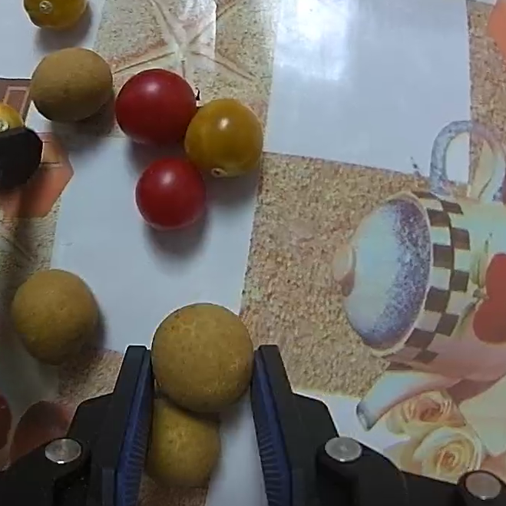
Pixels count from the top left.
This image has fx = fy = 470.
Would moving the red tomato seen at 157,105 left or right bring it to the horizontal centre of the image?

right

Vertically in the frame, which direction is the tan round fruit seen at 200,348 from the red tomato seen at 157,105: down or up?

down

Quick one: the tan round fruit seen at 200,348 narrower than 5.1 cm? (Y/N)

Y

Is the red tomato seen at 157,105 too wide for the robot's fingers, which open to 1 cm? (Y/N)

Y

